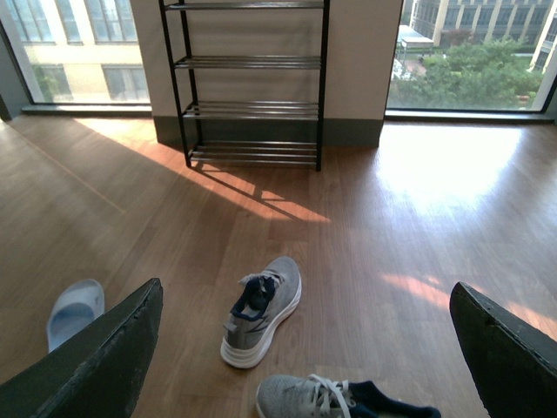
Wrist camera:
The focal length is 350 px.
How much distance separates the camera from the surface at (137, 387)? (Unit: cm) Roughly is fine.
The camera is 9 centimeters from the surface at (137, 387).

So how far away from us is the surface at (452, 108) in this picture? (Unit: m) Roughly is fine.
Around 1.75 meters.

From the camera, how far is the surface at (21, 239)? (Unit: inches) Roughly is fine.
Estimated at 36 inches.

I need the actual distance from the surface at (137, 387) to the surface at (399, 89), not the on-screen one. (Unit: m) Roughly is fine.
Approximately 1.88 meters.

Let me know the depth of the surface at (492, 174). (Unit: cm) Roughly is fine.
It's 120 centimeters away.

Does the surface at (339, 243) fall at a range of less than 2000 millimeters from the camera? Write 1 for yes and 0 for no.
1

